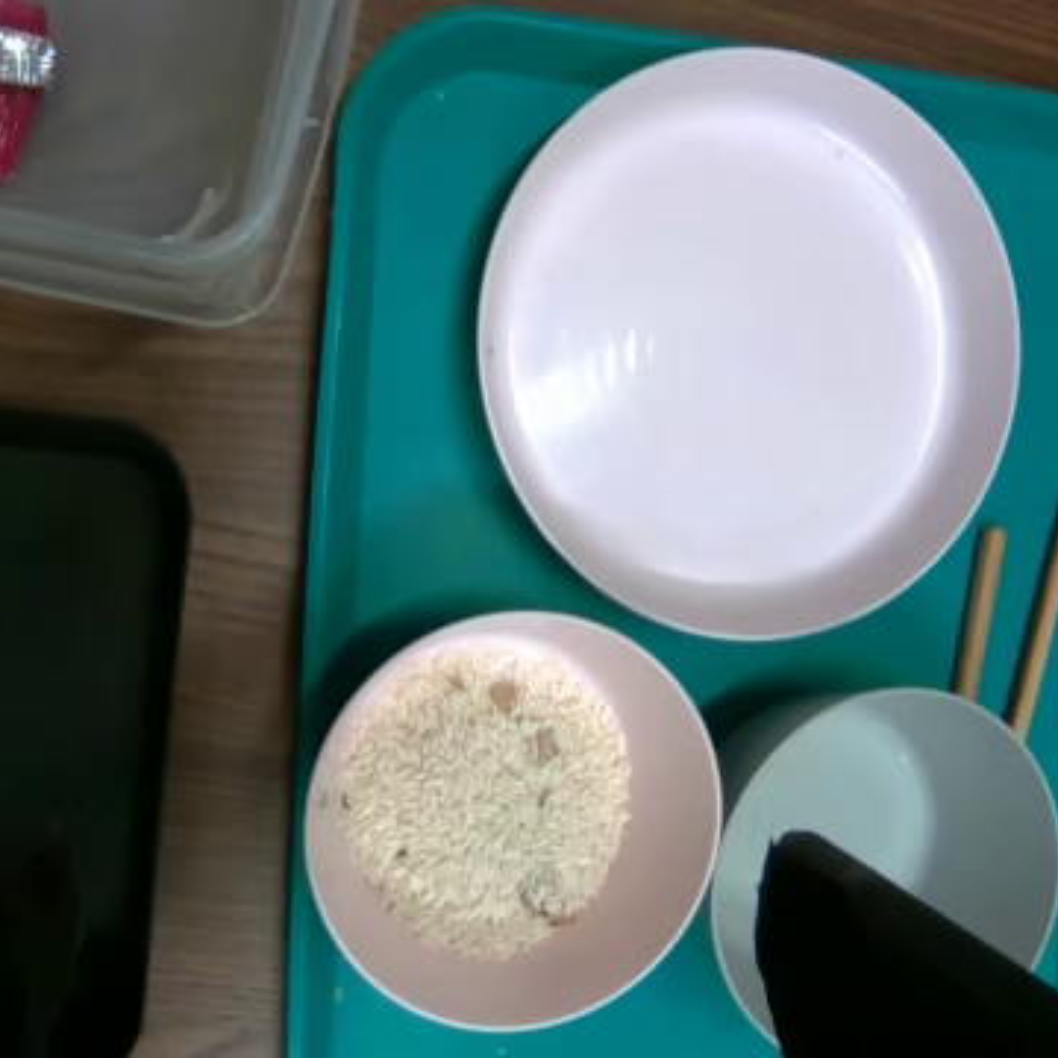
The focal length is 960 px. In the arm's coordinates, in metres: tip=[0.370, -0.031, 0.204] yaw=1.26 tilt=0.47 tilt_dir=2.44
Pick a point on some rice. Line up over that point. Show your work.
Rice: at (483, 762)
Where the gripper would land: (293, 624)
Error right in the image ≈ 0.057 m
Error up in the image ≈ -0.041 m
Image right, in the arm's axes = (cos(yaw), sin(yaw)) = (cos(1.26), sin(1.26)) = (0.306, 0.952)
Image up, in the arm's axes = (-sin(yaw), cos(yaw)) = (-0.952, 0.306)
Move = error right × image right + error up × image up = 0.057 × (0.306, 0.952) + (-0.041) × (-0.952, 0.306) = (0.056, 0.042) m
Goal = tip + move = (0.370, -0.031) + (0.056, 0.042) = (0.426, 0.011) m
Distance to move = √(0.056² + 0.042²) = 0.070 m
Lined up before moving (within 0.02 m)? 0.070 ≥ 0.02, so no
